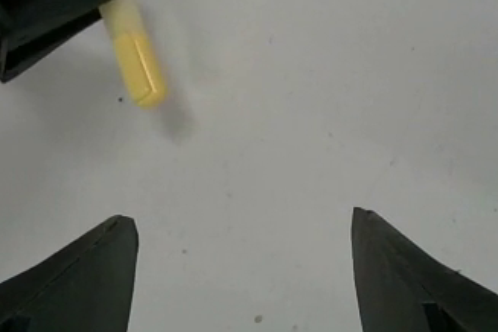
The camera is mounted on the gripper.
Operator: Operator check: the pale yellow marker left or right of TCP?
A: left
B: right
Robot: A
